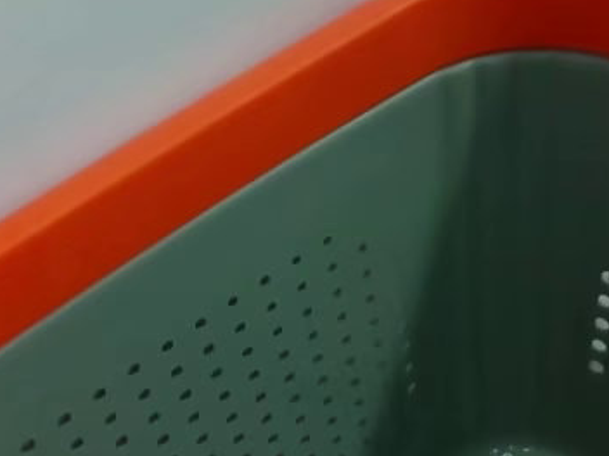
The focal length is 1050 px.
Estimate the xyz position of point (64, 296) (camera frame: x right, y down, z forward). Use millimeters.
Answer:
(-51, 15, 223)

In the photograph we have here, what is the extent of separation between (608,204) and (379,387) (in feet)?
0.29

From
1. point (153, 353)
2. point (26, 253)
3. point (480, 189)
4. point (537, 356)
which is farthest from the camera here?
point (537, 356)

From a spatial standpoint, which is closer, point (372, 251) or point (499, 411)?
point (372, 251)

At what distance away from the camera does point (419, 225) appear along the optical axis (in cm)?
29.1

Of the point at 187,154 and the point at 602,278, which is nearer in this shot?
the point at 187,154

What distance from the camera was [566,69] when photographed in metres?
0.26

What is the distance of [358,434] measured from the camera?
1.083 ft

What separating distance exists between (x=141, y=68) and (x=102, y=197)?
1.12 inches

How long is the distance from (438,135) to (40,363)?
0.381ft

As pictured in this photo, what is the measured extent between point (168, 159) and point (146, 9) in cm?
3.1

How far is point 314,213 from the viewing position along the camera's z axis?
0.860 ft

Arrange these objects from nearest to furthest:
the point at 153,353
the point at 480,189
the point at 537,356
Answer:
the point at 153,353 < the point at 480,189 < the point at 537,356

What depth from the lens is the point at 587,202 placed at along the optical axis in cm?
28.7

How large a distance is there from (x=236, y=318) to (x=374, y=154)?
54mm

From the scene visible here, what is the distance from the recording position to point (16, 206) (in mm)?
217

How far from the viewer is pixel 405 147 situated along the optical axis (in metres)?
0.27

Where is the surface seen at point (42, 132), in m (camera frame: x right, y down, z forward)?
(-0.053, -0.019, 0.212)

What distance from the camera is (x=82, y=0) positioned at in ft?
0.67

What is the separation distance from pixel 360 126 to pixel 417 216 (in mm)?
42

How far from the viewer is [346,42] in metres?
0.24

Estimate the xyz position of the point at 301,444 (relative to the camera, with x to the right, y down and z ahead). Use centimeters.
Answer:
(-0.1, 6.5, 31.2)

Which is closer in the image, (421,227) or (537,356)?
(421,227)
